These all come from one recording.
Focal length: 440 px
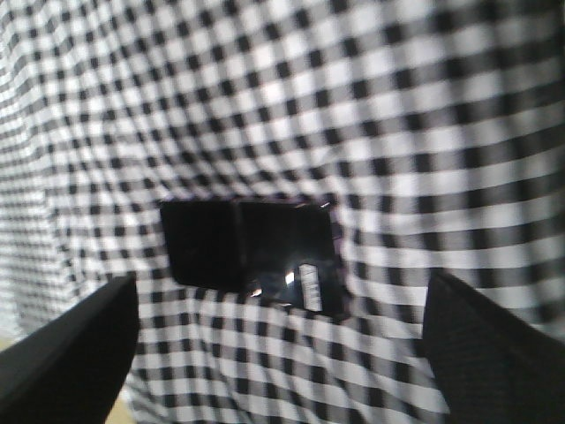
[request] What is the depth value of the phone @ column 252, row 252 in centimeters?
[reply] 31 centimeters.
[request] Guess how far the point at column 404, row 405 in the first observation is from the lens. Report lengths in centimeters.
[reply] 26 centimeters.
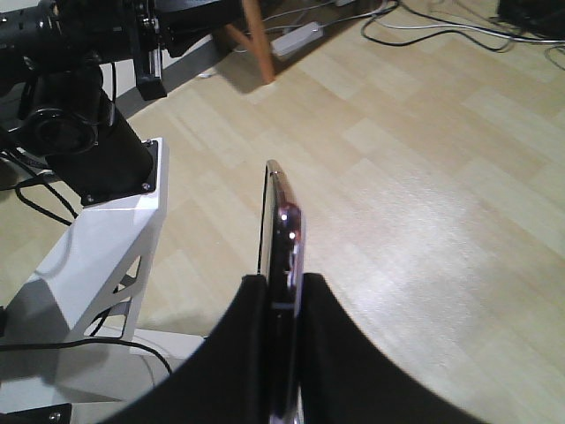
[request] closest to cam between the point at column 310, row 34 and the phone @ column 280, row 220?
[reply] The phone @ column 280, row 220.
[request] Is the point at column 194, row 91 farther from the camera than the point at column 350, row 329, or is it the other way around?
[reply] The point at column 194, row 91.
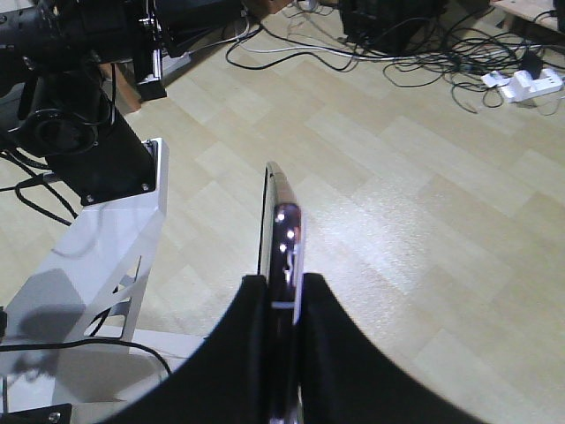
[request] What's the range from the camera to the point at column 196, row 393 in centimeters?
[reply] 7 centimeters.
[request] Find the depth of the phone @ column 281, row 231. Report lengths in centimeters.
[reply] 11 centimeters.
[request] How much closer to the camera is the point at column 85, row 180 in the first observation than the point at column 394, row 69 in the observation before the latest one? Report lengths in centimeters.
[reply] 126 centimeters.
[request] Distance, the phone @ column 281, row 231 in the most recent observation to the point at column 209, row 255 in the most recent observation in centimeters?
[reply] 130 centimeters.
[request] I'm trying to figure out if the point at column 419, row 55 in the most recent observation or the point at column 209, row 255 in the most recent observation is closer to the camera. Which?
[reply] The point at column 209, row 255 in the most recent observation.
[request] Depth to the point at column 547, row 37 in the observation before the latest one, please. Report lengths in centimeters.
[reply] 158 centimeters.
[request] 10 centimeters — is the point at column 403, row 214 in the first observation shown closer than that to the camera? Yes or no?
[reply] No.
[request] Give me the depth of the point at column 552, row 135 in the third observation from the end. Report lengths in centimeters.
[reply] 19 centimeters.
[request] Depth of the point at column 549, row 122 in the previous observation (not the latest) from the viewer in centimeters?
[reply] 139 centimeters.
